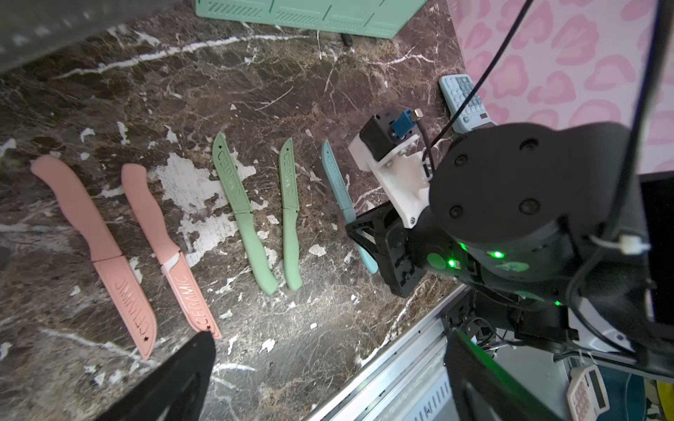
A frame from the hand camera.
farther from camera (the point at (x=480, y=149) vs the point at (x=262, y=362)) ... The point at (x=262, y=362)
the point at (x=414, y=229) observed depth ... 209 mm
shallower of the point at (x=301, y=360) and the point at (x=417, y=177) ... The point at (x=417, y=177)
